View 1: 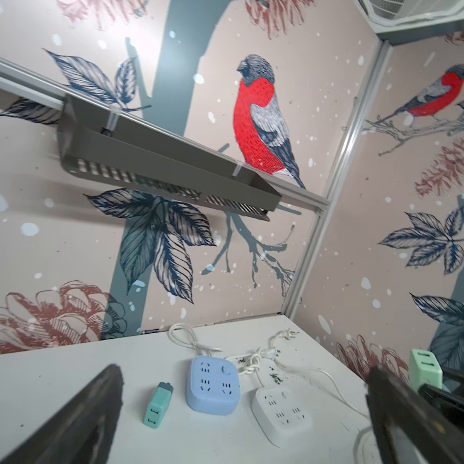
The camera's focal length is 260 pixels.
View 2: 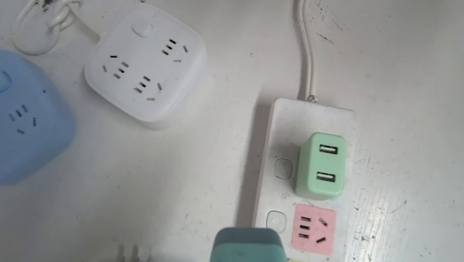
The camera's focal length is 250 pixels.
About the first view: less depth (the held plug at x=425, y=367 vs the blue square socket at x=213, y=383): The held plug.
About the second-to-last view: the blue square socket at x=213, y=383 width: 4.0 inches.
